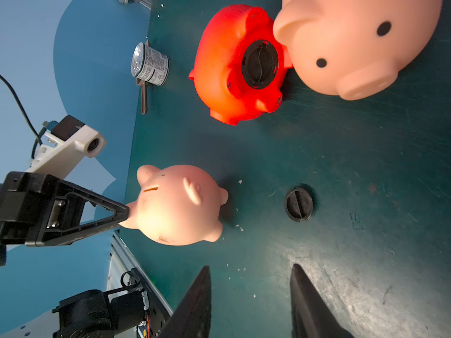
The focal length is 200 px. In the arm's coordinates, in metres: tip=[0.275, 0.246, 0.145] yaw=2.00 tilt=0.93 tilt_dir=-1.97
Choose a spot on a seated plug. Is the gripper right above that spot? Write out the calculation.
Seated plug: at (259, 63)
Spot straight below the gripper: (340, 243)
Offset right in the image ≈ -0.050 m
Offset up in the image ≈ 0.174 m
Image right, in the arm's axes = (cos(yaw), sin(yaw)) = (cos(2.00), sin(2.00)) = (-0.416, 0.909)
Image up, in the arm's axes = (-sin(yaw), cos(yaw)) = (-0.909, -0.416)
Move = offset right * image right + offset up * image up = -0.050 * (-0.416, 0.909) + 0.174 * (-0.909, -0.416) = (-0.137, -0.118) m
Target = tip + move = (0.275, 0.246) + (-0.137, -0.118) = (0.138, 0.128) m
Length of the move = sqrt((-0.137)^2 + (-0.118)^2) = 0.181 m
Lined up (within 0.02 m)? 0.181 >= 0.02, so no
